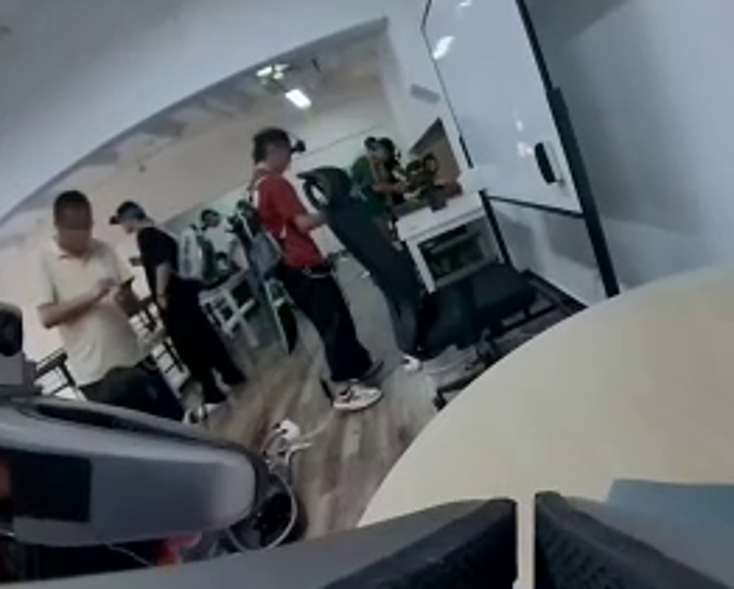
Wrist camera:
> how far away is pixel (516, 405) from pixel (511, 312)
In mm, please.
Somewhere around 1129 mm.
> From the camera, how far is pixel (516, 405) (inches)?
22.3 in from the camera.
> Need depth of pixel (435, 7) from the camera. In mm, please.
Somewhere near 1695 mm.
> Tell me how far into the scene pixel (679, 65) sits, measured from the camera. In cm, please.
About 78.0 cm from the camera.
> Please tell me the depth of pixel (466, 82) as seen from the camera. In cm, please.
It's roughly 169.2 cm from the lens.
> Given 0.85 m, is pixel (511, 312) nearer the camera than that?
no
